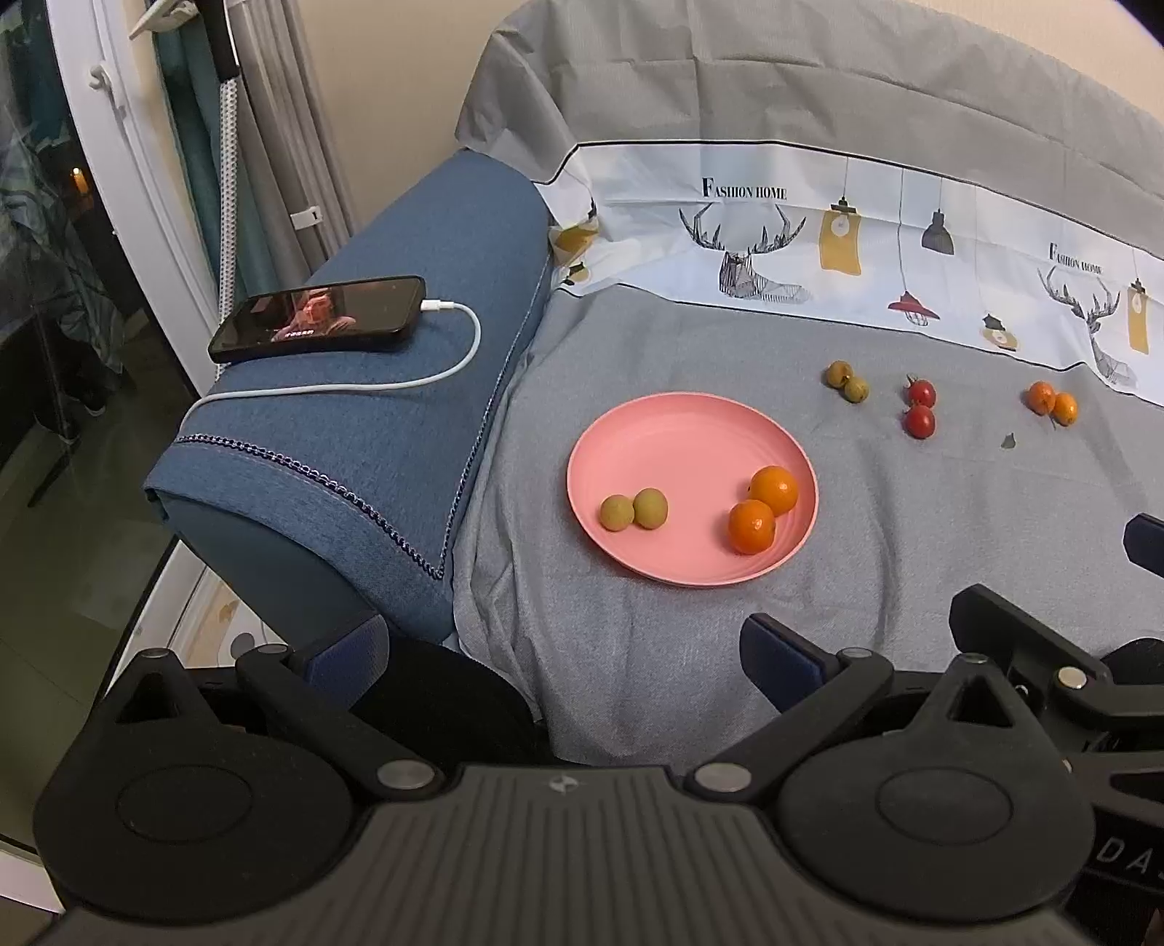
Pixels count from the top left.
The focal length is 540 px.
- Is the pink plate's width under 10 centimetres?
- No
- Which of these is closer to the viewer: the phone or the pink plate? Answer in a sentence.
- Of the phone and the pink plate, nearest the camera position is the phone.
- How much distance separates the camera from the yellow-green fruit at (648, 503) in centimetres? Answer in a sentence.
- The photo places the yellow-green fruit at (648, 503) at a depth of 40 centimetres.
- Give me the range from the camera to the small orange fruit at (749, 520). Give it in centimetres. Answer in a sentence.
- The small orange fruit at (749, 520) has a depth from the camera of 37 centimetres.
